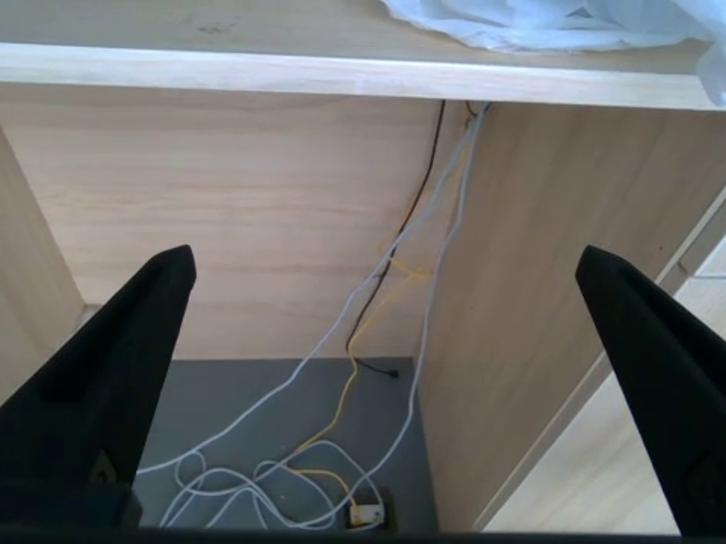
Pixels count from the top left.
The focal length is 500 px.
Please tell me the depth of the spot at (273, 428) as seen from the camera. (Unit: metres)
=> ~1.103 m
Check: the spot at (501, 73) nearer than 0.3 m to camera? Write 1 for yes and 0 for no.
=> 1
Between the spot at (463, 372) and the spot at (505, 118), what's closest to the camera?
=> the spot at (505, 118)
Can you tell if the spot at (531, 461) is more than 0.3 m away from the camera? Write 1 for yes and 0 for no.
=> 1
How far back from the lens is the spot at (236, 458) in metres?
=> ~1.060 m
